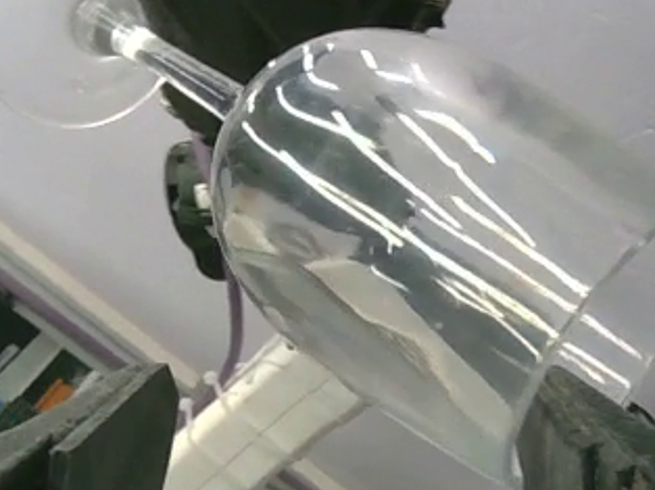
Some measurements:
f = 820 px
The straight-line distance between the surface at (622, 457) and the surface at (474, 272) is 2.2 inches.
The straight-line distance between the surface at (205, 80) and the surface at (322, 15) is 1.9 inches.
The straight-line distance between the surface at (249, 453) and the surface at (69, 307) is 14.8 inches.
